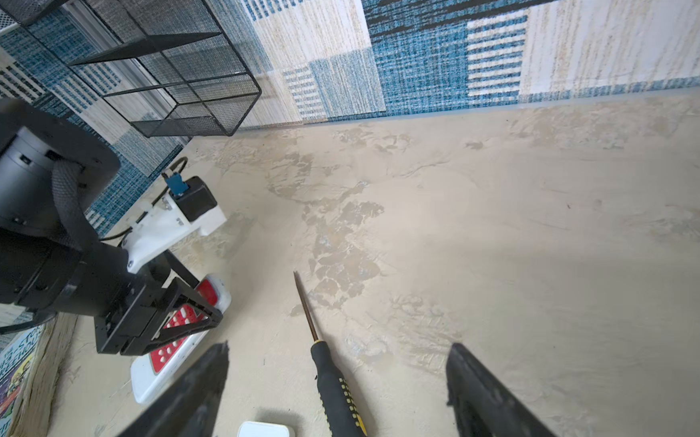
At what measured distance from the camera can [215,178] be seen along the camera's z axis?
570mm

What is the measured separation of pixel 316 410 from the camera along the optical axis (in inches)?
10.13

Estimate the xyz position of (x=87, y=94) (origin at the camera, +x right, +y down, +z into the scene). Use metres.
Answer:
(-0.622, -0.274, 0.598)

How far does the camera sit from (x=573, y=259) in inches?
10.24

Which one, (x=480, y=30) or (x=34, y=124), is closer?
(x=34, y=124)

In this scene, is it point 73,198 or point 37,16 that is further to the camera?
point 37,16

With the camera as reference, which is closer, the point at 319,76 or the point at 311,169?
the point at 311,169

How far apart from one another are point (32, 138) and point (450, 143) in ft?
1.367

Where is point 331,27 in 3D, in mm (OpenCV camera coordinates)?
(-31, -294, 432)

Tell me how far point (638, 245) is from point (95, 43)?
101.2 centimetres

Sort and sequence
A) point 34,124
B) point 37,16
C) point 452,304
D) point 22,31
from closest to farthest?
point 34,124, point 452,304, point 37,16, point 22,31

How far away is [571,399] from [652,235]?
156mm

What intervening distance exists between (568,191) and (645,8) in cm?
21.1

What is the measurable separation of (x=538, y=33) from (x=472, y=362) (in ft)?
1.407

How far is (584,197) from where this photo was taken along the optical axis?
288mm

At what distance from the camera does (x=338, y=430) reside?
21.9 cm

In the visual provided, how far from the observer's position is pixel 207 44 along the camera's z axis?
533mm

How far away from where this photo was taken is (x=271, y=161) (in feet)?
1.733

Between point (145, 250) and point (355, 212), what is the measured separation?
241 mm

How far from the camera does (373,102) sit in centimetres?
50.9

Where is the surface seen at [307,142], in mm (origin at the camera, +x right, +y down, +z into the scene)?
(-84, -142, 524)

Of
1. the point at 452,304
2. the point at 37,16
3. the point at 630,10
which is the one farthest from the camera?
the point at 37,16

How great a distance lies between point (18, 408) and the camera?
33.4cm
